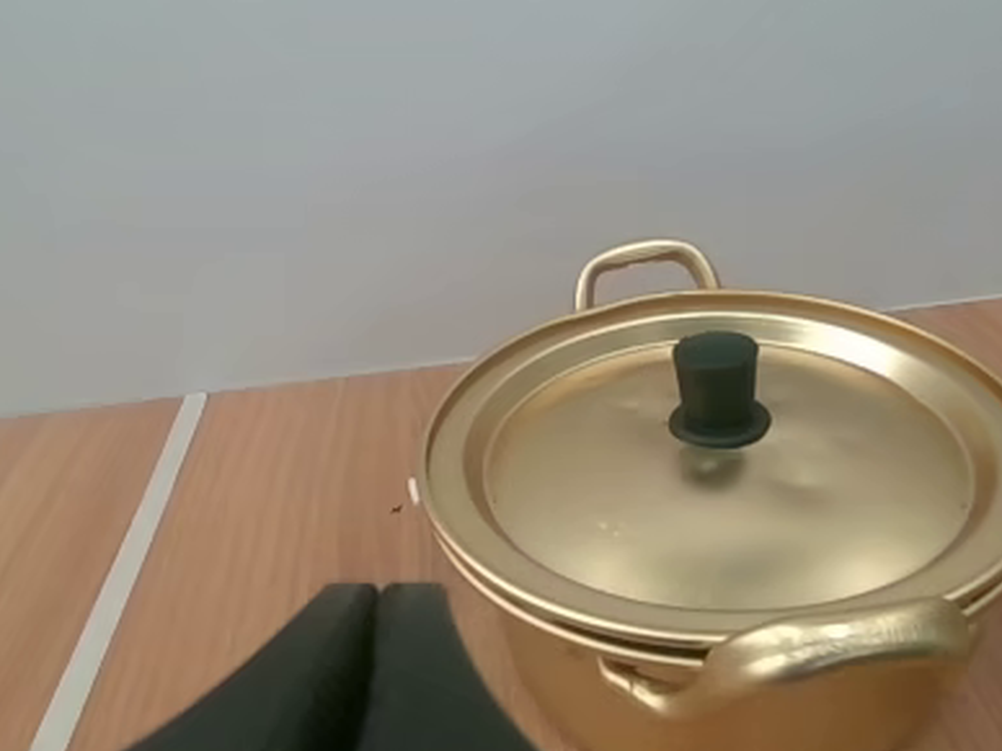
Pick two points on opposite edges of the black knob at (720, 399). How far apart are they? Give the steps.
True span: about 3.2 cm
Opposite edges: (720, 331), (720, 447)
Span in pixels = 447 - 331 = 116 px
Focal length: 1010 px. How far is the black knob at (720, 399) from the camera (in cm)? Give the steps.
Distance from the camera = focal length * true span / span in pixels = 1010 * 3.2 / 116 = 27.9 cm
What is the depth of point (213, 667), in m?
0.33
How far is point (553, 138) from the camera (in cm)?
44.3
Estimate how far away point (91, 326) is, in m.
0.48
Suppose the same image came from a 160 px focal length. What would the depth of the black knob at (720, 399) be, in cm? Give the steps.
Distance from the camera = focal length * true span / span in pixels = 160 * 3.2 / 116 = 4.4 cm
